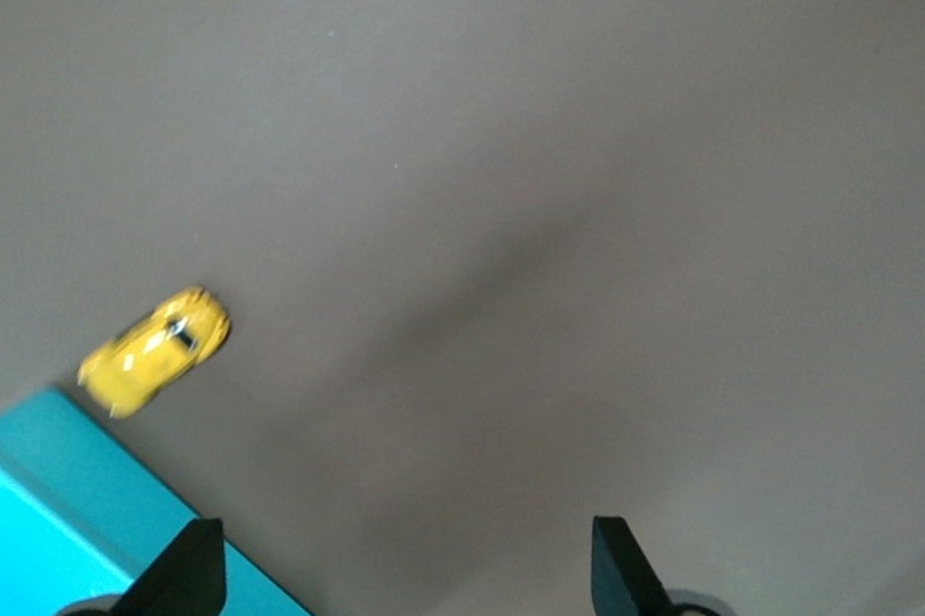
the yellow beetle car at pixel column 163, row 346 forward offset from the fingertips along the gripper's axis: 10.2 in
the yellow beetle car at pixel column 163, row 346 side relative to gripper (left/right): left
